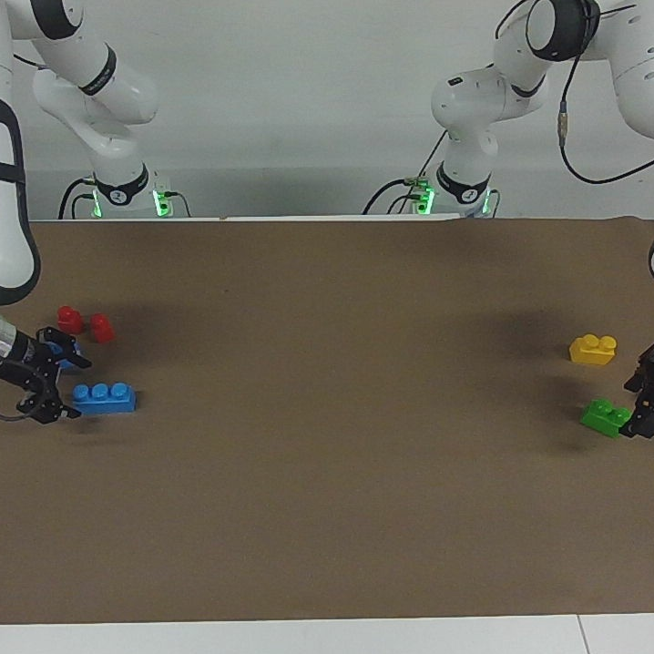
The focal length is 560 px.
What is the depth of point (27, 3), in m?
0.77
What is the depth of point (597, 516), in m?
0.88
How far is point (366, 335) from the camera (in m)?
1.07
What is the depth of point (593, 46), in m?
0.81
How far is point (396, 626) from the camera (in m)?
0.78
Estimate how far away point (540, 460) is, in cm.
92.3
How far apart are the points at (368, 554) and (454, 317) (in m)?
0.49
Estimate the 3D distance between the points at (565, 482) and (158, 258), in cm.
87.0
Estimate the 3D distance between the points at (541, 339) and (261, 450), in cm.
57.0
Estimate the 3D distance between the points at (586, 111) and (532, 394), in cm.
122.9
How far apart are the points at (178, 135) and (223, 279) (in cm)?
84.8
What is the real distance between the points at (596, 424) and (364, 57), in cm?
118.5
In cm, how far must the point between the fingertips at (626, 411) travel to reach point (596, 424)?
6.2
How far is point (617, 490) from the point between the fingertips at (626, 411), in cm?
12.8
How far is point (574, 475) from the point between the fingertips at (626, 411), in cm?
13.3
